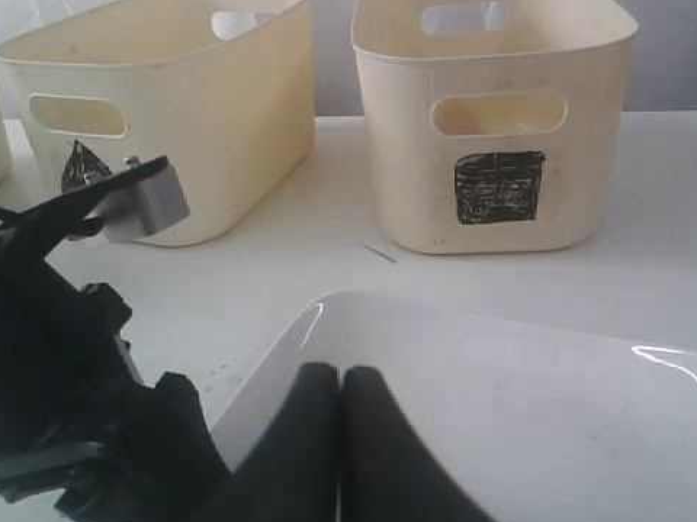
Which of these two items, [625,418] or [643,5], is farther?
[643,5]

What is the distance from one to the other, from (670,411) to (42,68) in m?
0.402

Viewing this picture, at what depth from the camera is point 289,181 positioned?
23.97 inches

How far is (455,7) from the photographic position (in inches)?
25.47

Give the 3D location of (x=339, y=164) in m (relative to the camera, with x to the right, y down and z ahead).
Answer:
(-0.008, -0.086, 0.631)

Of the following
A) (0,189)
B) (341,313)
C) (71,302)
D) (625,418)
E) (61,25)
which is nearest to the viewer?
(71,302)

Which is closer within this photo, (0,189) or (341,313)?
(341,313)

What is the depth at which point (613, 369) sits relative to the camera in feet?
1.246

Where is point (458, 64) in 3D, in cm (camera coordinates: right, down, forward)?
(5.8, -10.4, 37.4)

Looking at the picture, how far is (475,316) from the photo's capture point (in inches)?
16.20

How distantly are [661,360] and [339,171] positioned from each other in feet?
1.048

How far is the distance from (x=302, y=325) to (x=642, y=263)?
21.9 centimetres

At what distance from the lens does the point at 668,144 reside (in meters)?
0.603

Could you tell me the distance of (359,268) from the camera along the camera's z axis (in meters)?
0.484

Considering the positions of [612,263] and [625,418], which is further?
[612,263]

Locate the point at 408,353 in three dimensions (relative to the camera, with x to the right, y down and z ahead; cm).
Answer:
(3.4, 5.1, 40.4)

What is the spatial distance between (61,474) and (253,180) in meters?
0.335

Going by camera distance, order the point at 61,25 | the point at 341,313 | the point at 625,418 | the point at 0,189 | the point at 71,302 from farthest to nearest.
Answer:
the point at 0,189 > the point at 61,25 > the point at 341,313 > the point at 625,418 > the point at 71,302

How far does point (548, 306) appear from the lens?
429 millimetres

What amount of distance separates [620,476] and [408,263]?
0.663ft

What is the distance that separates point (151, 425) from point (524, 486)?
6.60 inches

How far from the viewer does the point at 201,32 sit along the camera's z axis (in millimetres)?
668

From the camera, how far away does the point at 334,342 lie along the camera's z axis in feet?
1.364
